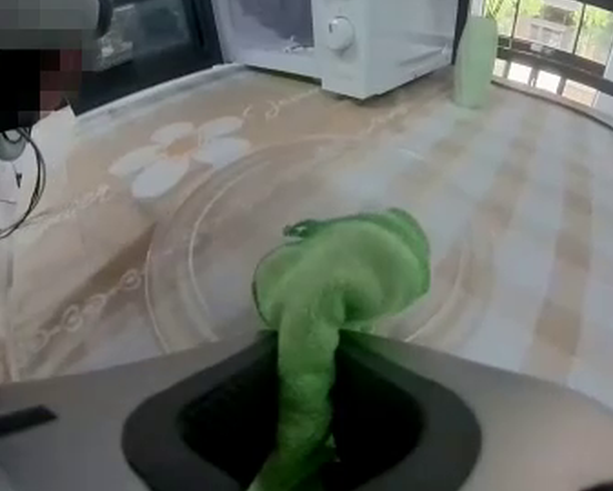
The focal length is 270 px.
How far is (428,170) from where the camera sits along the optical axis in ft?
0.787

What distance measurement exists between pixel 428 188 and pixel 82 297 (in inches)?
11.38

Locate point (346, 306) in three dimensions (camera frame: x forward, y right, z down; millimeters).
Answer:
(107, 15, 24)

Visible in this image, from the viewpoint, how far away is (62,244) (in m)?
0.207

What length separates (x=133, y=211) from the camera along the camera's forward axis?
23.0 cm

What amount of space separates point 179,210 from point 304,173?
0.119 meters

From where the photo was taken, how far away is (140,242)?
0.203 metres

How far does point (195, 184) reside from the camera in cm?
25.0

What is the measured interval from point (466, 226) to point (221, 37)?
0.624 m

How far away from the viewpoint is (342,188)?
23.0cm

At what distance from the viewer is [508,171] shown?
232 millimetres

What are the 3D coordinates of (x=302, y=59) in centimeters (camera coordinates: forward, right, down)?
(39.4, -0.6, -31.2)

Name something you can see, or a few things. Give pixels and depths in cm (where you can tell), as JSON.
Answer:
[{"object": "clear round glass turntable plate", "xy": [193, 235]}, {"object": "bright green cloth", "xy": [339, 271], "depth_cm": 10.7}]

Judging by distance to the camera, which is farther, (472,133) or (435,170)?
(472,133)

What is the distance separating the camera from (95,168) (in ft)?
0.958

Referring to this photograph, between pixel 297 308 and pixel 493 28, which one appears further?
pixel 493 28

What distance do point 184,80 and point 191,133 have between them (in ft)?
1.018
